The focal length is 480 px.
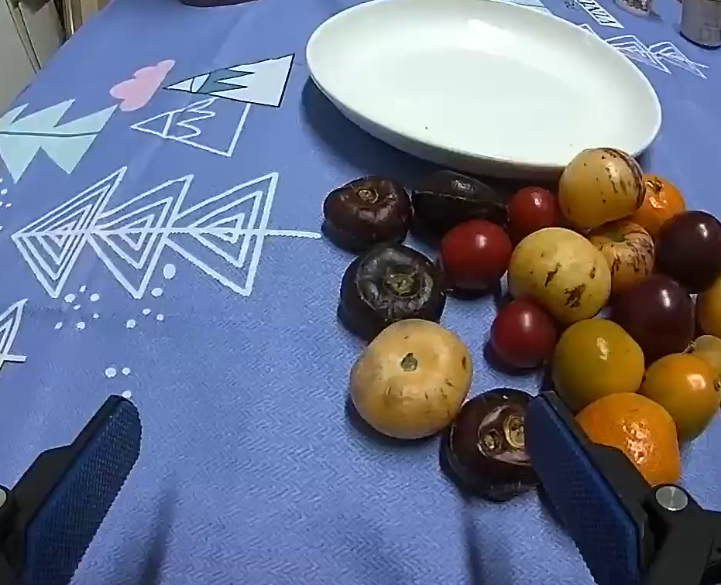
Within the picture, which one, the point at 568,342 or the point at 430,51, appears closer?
the point at 568,342

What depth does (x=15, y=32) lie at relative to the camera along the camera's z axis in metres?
1.042

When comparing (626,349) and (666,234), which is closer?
(626,349)

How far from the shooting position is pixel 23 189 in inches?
10.57

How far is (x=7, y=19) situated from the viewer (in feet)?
3.236

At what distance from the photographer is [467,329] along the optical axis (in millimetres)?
204

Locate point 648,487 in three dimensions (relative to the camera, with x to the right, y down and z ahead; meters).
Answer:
(0.052, 0.036, 0.070)

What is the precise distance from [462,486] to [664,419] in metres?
0.075

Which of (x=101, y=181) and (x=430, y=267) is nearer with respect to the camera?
(x=430, y=267)

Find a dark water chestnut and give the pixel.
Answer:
(487,441)

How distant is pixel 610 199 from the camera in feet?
0.619

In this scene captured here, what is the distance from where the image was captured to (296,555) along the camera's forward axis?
0.145 metres

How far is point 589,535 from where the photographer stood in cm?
7.4

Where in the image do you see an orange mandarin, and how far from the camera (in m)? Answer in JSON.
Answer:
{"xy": [638, 434], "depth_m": 0.128}

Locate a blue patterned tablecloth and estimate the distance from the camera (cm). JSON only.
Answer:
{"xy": [193, 526], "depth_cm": 14.9}

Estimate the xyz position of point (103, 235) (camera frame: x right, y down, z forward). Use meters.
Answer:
(-0.145, -0.031, 0.239)

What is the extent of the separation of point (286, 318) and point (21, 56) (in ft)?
5.164

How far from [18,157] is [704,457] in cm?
46.6

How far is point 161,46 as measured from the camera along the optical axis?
400 mm

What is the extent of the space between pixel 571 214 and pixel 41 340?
26.2cm
